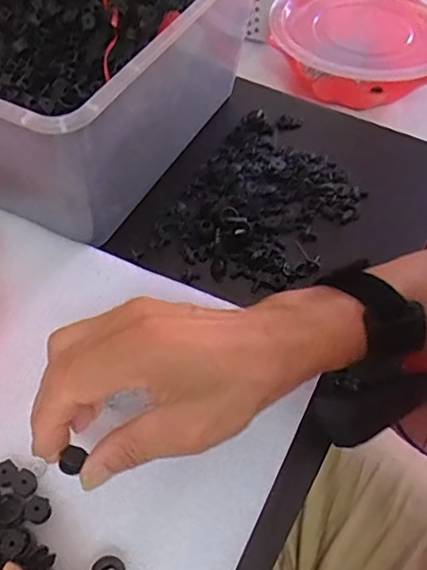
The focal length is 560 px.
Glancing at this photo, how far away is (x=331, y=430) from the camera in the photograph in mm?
327

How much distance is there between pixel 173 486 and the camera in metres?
0.32

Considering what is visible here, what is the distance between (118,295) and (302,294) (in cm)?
14.5

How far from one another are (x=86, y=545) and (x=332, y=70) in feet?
1.79

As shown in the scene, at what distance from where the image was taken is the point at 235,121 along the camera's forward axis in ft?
1.76

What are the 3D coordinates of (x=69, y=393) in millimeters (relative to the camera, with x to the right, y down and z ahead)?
(-63, 47, 240)

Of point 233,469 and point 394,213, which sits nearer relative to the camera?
point 233,469

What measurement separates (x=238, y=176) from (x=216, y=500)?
272mm

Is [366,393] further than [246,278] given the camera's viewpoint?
No

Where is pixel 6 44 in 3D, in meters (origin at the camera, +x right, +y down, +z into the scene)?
(-0.183, -0.212, 0.496)

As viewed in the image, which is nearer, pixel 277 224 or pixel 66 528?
pixel 66 528

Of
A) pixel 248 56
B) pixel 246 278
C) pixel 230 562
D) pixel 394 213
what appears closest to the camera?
pixel 230 562

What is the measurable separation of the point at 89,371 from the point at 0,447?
133 mm

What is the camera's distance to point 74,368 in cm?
24.1

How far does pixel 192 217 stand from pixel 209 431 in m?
0.23

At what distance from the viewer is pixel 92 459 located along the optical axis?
27.4 cm

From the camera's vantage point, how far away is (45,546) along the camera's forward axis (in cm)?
29.4

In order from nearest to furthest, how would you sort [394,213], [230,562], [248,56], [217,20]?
[230,562], [394,213], [217,20], [248,56]

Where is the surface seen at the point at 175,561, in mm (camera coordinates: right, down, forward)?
(-20, 149, 297)

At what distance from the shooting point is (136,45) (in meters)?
0.49

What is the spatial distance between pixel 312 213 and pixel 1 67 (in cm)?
29.0

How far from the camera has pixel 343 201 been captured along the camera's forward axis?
1.539ft

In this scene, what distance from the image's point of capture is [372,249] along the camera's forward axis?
467 millimetres
